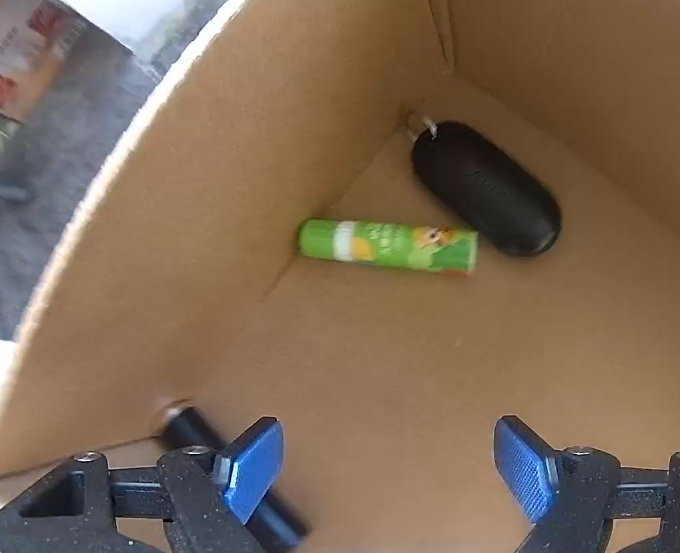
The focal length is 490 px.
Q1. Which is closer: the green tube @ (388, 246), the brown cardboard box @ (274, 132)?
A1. Of the green tube @ (388, 246) and the brown cardboard box @ (274, 132), the shallower in depth is the brown cardboard box.

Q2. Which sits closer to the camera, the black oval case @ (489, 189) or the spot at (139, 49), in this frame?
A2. Out of the black oval case @ (489, 189) and the spot at (139, 49), closest to the camera is the black oval case @ (489, 189).

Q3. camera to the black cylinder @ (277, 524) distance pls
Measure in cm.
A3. From the look of it, the black cylinder @ (277, 524) is 18.1 cm from the camera.

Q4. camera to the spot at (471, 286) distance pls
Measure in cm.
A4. The distance from the camera to the spot at (471, 286) is 17.7 cm.

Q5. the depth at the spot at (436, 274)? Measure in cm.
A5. Relative to the camera, the spot at (436, 274) sits at a depth of 18.2 cm.

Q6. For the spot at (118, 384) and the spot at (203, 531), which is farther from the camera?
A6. For the spot at (118, 384) versus the spot at (203, 531), the deeper object is the spot at (118, 384).

